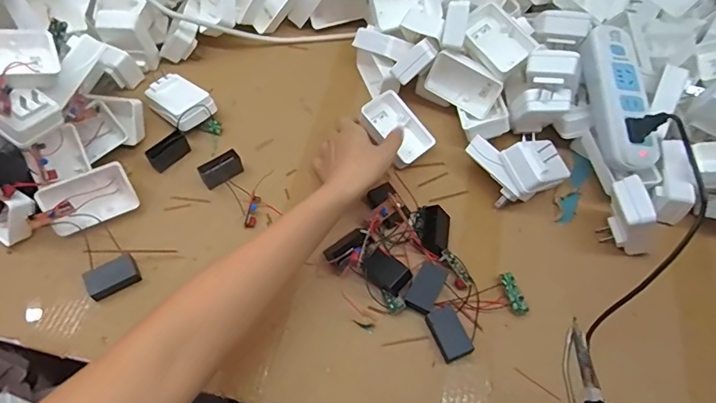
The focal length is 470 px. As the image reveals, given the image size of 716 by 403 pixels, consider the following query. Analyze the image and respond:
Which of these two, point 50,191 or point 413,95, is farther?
point 413,95

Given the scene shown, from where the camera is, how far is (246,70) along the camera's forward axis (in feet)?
2.224

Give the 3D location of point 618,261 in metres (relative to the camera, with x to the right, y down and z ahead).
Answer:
(0.287, 0.066, 0.515)

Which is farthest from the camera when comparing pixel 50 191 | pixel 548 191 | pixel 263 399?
pixel 548 191

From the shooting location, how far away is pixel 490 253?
51.4 cm

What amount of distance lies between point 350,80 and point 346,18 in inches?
4.77

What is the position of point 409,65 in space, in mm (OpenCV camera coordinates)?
(61, -163, 562)

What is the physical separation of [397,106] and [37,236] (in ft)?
1.457

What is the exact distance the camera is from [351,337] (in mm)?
471

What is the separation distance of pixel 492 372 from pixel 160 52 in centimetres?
59.6

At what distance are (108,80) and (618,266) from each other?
66.6 cm

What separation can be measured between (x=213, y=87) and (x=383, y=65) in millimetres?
241

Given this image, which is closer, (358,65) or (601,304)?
(601,304)

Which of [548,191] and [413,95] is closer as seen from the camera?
[548,191]

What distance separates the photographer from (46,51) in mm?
495

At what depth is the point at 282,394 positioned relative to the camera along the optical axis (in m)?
0.445

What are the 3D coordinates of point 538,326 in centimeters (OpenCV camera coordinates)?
(18.1, 12.5, 46.9)

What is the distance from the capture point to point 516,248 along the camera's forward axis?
520 mm

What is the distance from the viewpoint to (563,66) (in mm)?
520

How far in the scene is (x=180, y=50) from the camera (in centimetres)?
64.2

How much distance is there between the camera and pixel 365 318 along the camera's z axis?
18.81 inches

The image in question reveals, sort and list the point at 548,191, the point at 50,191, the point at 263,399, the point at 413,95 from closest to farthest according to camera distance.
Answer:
the point at 263,399, the point at 50,191, the point at 548,191, the point at 413,95

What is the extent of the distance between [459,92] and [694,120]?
27.2cm
